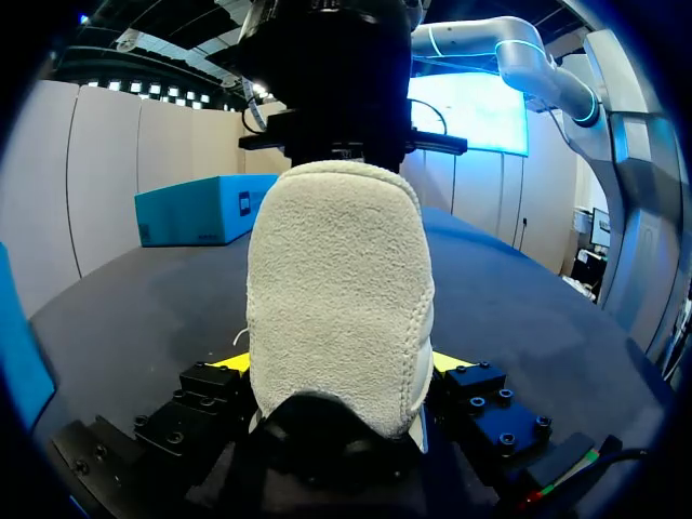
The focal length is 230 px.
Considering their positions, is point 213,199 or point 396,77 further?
point 213,199

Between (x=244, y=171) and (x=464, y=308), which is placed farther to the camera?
(x=244, y=171)

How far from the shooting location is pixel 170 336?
0.520 ft

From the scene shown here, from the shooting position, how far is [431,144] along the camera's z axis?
111 mm

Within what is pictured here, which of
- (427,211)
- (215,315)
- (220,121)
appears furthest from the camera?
(220,121)

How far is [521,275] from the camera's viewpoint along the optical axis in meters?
0.292

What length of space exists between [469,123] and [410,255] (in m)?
1.818

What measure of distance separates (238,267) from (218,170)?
2569mm

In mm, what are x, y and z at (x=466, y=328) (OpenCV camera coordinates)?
(113, 59, 184)

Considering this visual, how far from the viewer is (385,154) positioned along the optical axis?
11.5 centimetres

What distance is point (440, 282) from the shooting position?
274 millimetres

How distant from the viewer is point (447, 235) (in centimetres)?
50.8

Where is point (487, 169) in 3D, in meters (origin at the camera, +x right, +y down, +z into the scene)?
(1.352, -0.902, 1.717)

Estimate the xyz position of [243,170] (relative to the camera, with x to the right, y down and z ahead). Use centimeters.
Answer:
(-128.0, -120.7, 255.1)

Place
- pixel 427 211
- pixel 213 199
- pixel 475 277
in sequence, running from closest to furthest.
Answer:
pixel 475 277, pixel 213 199, pixel 427 211

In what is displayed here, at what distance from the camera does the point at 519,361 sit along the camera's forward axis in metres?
0.133

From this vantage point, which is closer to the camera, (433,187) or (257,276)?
(257,276)

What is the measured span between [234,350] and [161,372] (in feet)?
0.219

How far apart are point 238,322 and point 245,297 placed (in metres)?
0.049

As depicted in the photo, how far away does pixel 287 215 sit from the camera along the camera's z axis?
63 mm

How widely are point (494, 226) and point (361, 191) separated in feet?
7.672

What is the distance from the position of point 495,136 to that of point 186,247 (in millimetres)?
1811

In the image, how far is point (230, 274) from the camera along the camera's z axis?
29.3 cm
